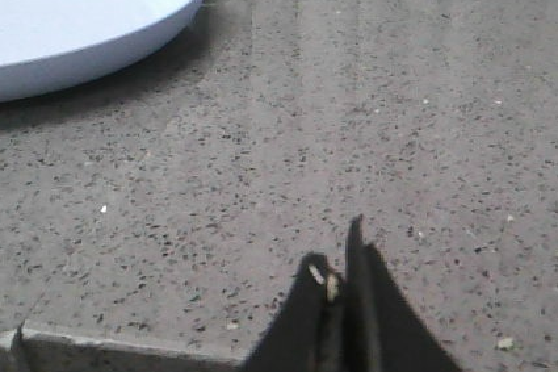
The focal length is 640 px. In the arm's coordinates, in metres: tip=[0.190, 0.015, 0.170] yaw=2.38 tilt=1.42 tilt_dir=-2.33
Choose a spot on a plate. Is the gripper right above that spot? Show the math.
Plate: at (26, 13)
Where the gripper would land: below the picture
Gap right in the picture ≈ -0.188 m
Gap up in the picture ≈ 0.288 m
Picture right, in the arm's axes = (cos(yaw), sin(yaw)) = (cos(2.38), sin(2.38)) = (-0.724, 0.690)
Picture up, in the arm's axes = (-sin(yaw), cos(yaw)) = (-0.690, -0.724)
Move = gap right × picture right + gap up × picture up = -0.188 × (-0.724, 0.690) + 0.288 × (-0.690, -0.724) = (-0.063, -0.338) m
Target = tip + move = (0.190, 0.015) + (-0.063, -0.338) = (0.127, -0.323) m
Length of the move = √((-0.063)² + (-0.338)²) = 0.344 m
Lined up (within 0.02 m)? 0.344 ≥ 0.02, so no
